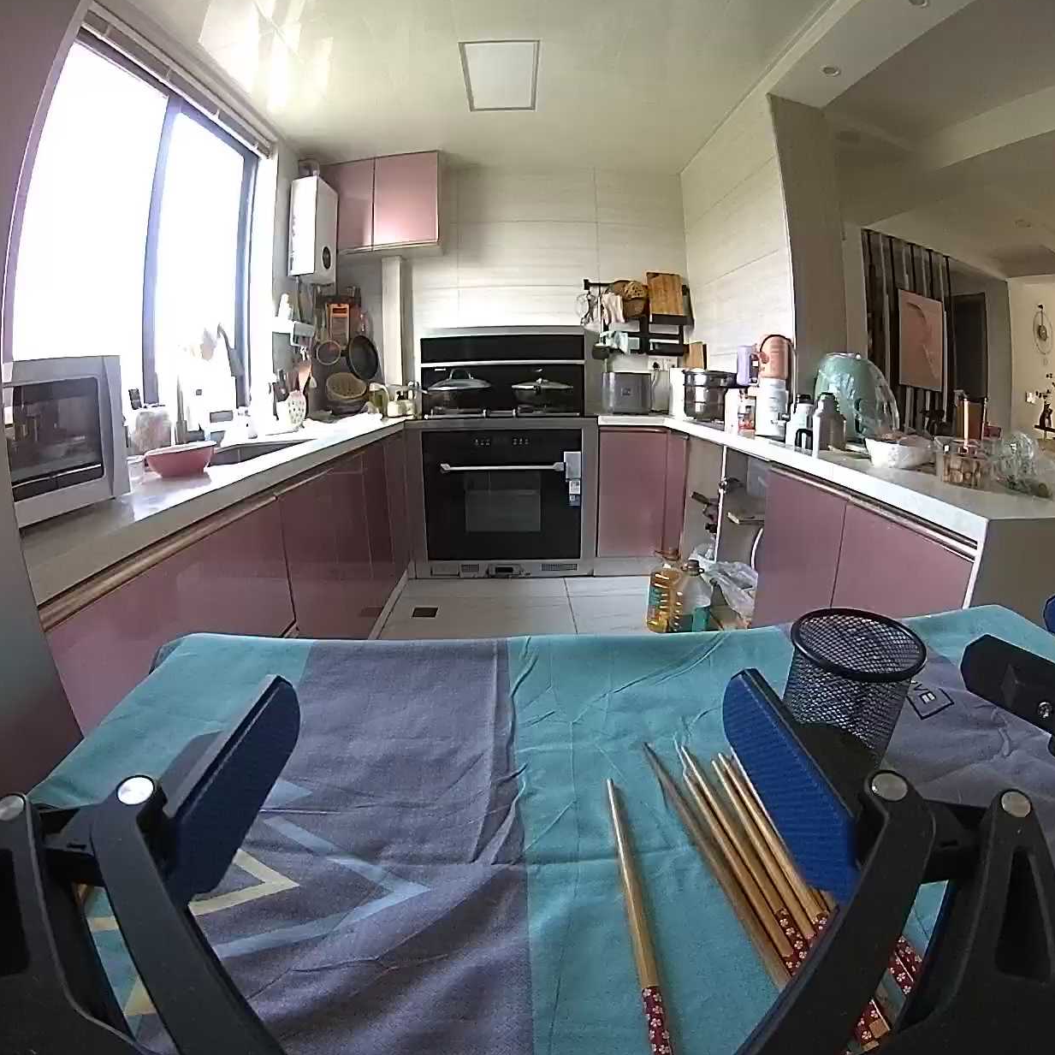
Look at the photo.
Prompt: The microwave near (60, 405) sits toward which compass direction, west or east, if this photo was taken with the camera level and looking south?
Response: East

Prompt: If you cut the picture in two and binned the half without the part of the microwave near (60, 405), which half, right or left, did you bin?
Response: Right

